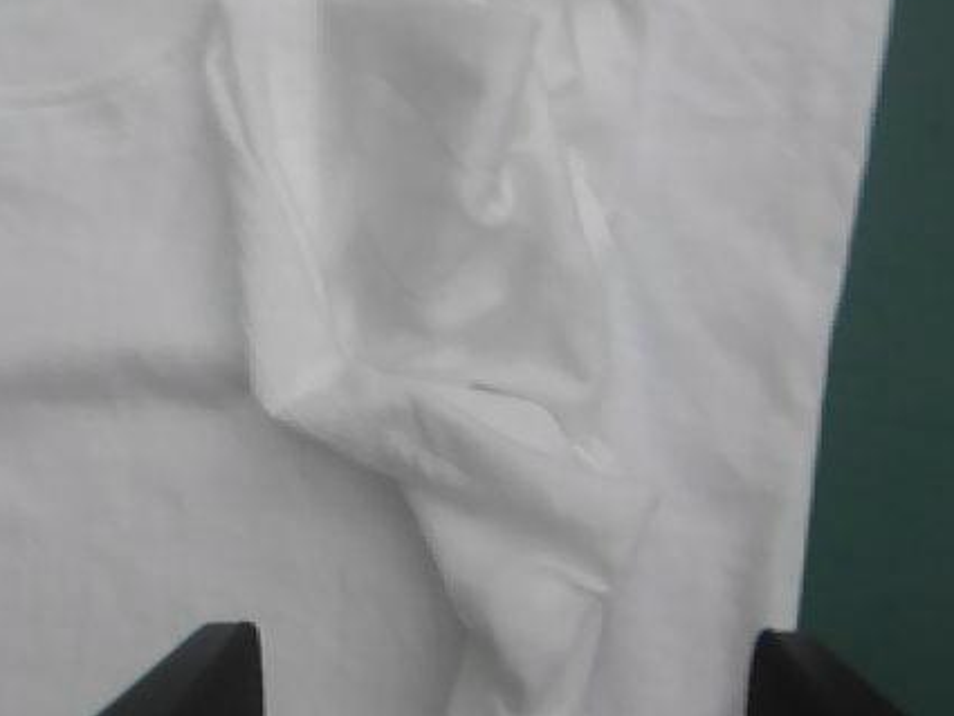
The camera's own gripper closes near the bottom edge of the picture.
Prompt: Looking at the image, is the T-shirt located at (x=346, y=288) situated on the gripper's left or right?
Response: Left.

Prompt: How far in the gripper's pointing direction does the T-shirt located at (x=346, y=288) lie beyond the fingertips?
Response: 13.8 centimetres.

